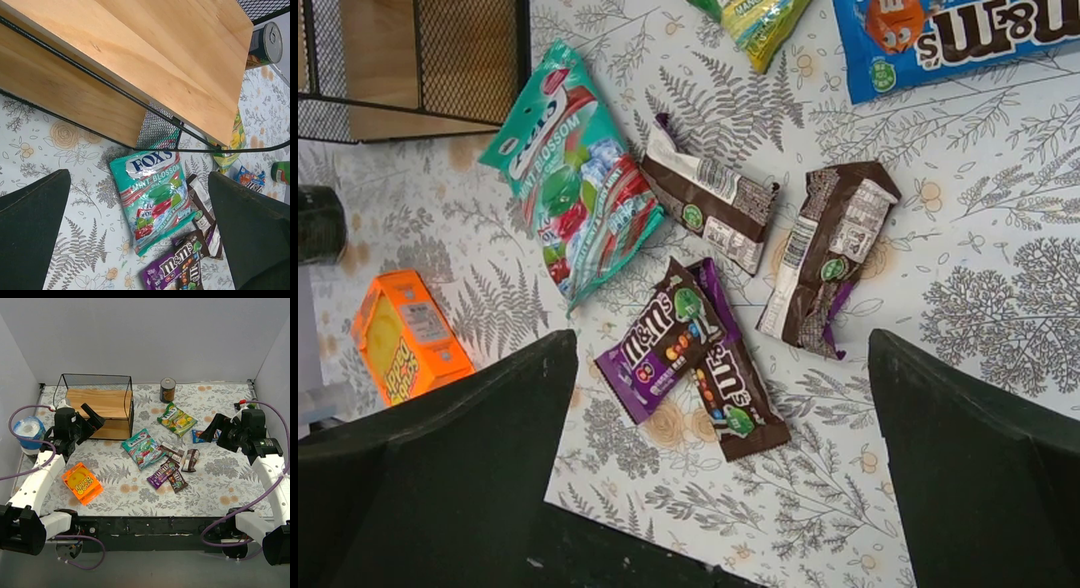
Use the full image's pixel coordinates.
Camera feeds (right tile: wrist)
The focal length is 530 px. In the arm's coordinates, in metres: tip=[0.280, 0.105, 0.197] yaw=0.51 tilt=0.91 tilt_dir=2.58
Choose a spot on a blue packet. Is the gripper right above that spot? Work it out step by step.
Blue packet: at (986, 7)
Spot straight below the gripper: (891, 277)
Gap right in the image ≈ 0.048 m
Gap up in the image ≈ 0.130 m
Image right, in the arm's axes = (cos(yaw), sin(yaw)) = (cos(0.51), sin(0.51)) = (0.873, 0.488)
Image up, in the arm's axes = (-sin(yaw), cos(yaw)) = (-0.488, 0.873)
Move = gap right × image right + gap up × image up = 0.048 × (0.873, 0.488) + 0.130 × (-0.488, 0.873) = (-0.022, 0.137) m
Target = tip + move = (0.280, 0.105) + (-0.022, 0.137) = (0.258, 0.242) m
Distance to move = √((-0.022)² + 0.137²) = 0.139 m
Lined up (within 0.02 m)? 0.139 ≥ 0.02, so no
